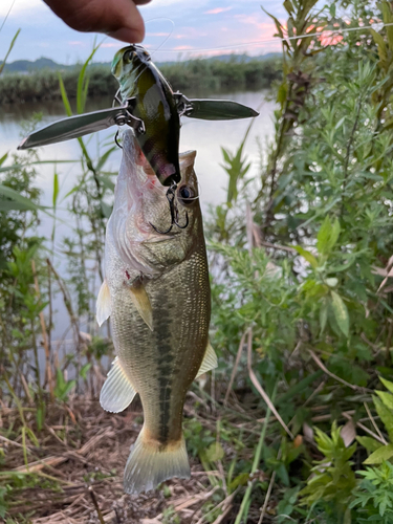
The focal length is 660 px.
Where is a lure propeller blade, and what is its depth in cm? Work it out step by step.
Location: (74, 127)
Edge pixels: (18, 146), (127, 111)
Size in pixels = sqrt((127 - 18)^2 + (146 - 111)^2) = 114 px
Actual size ≈ 6.6 cm
Depth = focal length * actual size / size in pixels = 660 * 6.6 / 114 = 38.2 cm
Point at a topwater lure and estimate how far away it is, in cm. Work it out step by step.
Location: (144, 117)
Edge pixels: (26, 136), (255, 115)
Size in pixels = sqrt((255 - 26)^2 + (136 - 115)^2) = 230 px
Actual size ≈ 13.8 cm
Depth = focal length * actual size / size in pixels = 660 * 13.8 / 230 = 39.6 cm
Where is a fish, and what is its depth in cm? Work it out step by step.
Location: (156, 312)
Edge pixels: (131, 130), (156, 485)
Size in pixels = sqrt((156 - 131)^2 + (485 - 130)^2) = 356 px
Actual size ≈ 28.1 cm
Depth = focal length * actual size / size in pixels = 660 * 28.1 / 356 = 52.1 cm
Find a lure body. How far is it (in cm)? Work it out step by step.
Location: (151, 110)
Edge pixels: (129, 46), (175, 182)
Size in pixels = sqrt((175 - 129)^2 + (182 - 46)^2) = 144 px
Actual size ≈ 8.7 cm
Depth = focal length * actual size / size in pixels = 660 * 8.7 / 144 = 39.9 cm
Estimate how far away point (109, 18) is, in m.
0.500
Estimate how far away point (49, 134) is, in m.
0.375
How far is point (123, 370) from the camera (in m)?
0.555
